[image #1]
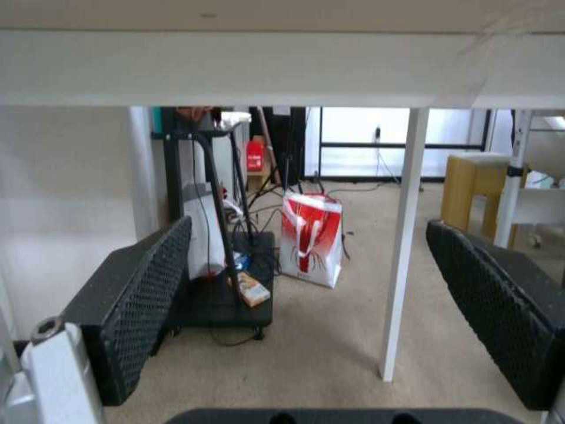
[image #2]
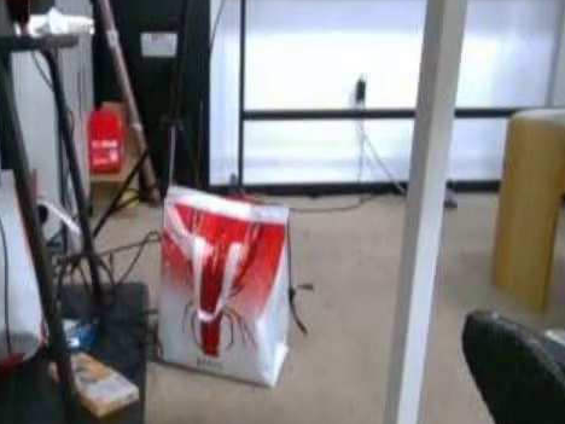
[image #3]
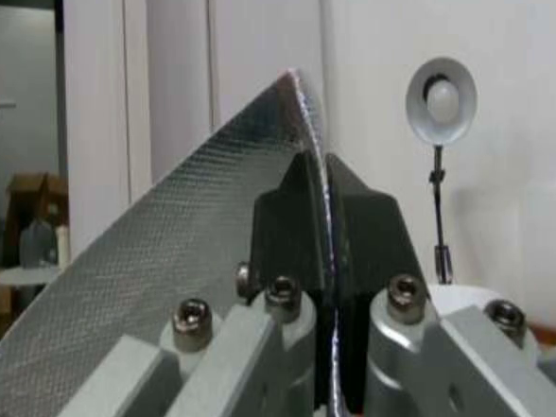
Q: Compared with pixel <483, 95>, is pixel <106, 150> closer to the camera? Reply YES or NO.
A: NO
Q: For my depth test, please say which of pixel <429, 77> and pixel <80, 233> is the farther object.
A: Pixel <80, 233>
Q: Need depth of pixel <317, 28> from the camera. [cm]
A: 154 cm
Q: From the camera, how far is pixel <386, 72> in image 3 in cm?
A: 133 cm
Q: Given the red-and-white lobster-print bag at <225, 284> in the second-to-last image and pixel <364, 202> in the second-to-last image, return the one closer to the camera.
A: The red-and-white lobster-print bag at <225, 284> in the second-to-last image
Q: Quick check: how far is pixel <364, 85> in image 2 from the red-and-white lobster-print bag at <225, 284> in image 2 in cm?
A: 196 cm
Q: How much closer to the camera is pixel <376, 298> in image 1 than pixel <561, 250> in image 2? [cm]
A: 107 cm
